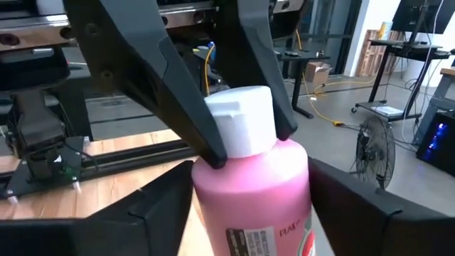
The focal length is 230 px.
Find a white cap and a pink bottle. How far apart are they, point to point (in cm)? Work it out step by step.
White cap: at (240, 107), depth ~ 8.2 cm
Pink bottle: at (253, 193), depth ~ 8.0 cm
Gap in the image plane ~ 3.0 cm
Depth gap = 8.2 - 8.0 = 0.2 cm
Distance = sqrt(gap in the image plane**2 + depth gap**2) = sqrt(3.0**2 + 0.2**2) = 3.0 cm
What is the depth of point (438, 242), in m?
0.046
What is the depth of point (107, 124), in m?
2.627
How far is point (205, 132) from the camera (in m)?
0.082
